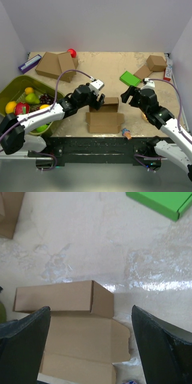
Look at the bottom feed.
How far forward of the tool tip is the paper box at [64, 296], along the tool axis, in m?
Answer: 0.077 meters.
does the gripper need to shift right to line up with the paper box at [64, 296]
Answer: No.
